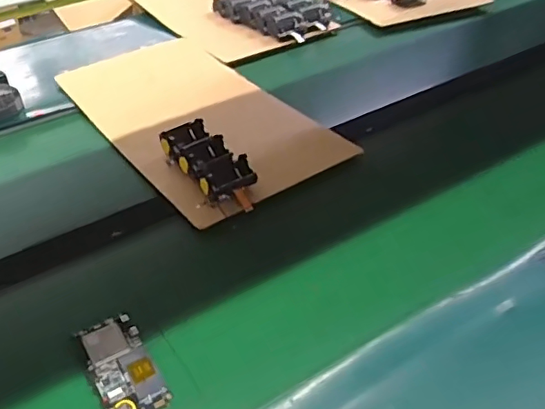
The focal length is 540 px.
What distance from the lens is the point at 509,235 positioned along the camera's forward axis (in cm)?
109.8

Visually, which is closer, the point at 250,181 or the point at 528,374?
the point at 528,374

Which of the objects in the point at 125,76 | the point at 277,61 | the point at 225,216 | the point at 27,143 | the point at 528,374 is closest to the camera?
the point at 528,374

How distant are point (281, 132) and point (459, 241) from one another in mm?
467

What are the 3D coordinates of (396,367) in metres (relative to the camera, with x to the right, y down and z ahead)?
(0.127, 0.171, 0.589)

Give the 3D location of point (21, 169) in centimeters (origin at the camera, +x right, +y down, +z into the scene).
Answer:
(-43.4, -6.1, 88.4)

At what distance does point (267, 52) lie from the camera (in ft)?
3.73

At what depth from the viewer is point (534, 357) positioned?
0.61m

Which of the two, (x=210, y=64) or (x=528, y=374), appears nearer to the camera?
(x=528, y=374)

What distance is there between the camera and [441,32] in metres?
1.24

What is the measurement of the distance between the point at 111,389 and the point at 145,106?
1.868 feet

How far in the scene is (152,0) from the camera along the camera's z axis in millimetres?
1317

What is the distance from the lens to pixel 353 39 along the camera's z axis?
118.0cm

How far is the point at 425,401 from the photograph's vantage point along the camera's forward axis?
0.59 metres

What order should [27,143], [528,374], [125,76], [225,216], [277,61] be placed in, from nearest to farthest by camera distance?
[528,374] < [225,216] < [27,143] < [125,76] < [277,61]

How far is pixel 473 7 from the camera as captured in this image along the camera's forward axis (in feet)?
4.24

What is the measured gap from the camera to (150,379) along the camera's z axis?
0.53 metres

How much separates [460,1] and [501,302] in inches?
34.76

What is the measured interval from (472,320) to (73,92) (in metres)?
0.74

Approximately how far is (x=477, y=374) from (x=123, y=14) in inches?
44.08

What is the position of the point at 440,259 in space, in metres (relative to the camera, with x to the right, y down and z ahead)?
(0.335, 0.113, 1.162)

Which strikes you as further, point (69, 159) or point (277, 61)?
point (277, 61)

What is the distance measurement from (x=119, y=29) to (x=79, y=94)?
30.7cm
